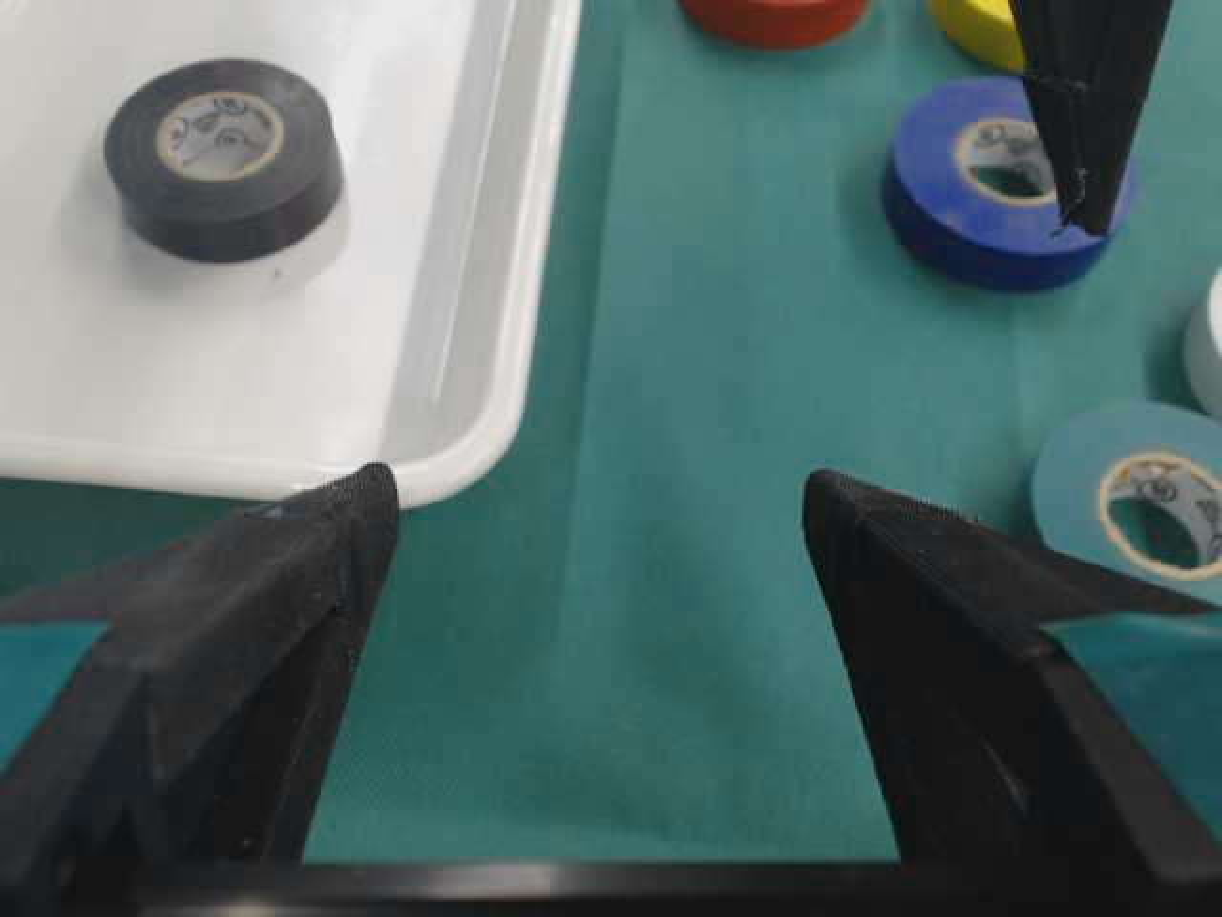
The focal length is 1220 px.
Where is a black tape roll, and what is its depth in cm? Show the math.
Position in the image: (222, 153)
Edges: (118, 185), (333, 134)
Span in the image = √((333 - 118)² + (185 - 134)²) = 221 px
True span ≈ 6.3 cm
Depth = focal length · true span / span in the image = 1220 · 6.3 / 221 = 34.8 cm
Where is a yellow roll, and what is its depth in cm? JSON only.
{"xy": [978, 39], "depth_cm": 41.9}
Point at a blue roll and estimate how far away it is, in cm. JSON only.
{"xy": [969, 190], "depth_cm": 36.7}
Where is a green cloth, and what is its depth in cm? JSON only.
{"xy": [1156, 667], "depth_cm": 9.2}
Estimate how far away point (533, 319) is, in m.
0.307
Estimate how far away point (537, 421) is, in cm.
34.0
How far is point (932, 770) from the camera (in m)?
0.127
